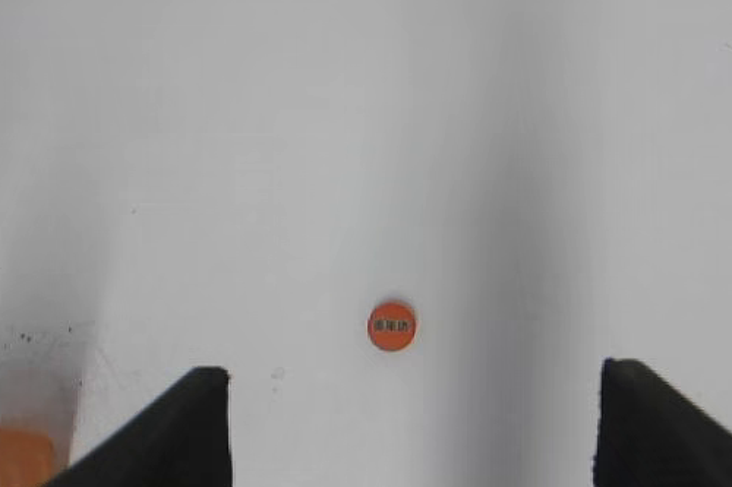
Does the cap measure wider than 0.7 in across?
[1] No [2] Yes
2

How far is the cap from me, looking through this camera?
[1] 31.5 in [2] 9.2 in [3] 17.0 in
3

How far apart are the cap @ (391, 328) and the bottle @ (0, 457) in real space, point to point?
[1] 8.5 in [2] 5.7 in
1

